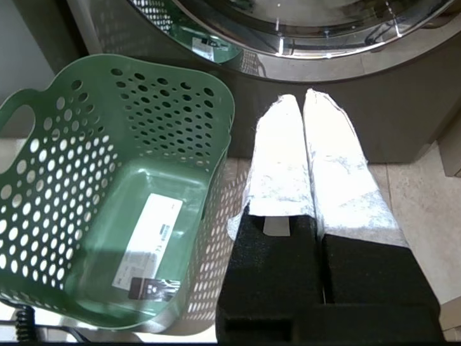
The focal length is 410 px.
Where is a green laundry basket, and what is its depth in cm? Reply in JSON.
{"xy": [80, 241], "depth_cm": 73.3}
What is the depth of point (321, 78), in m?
0.63
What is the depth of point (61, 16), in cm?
63.6
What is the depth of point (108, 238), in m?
0.77
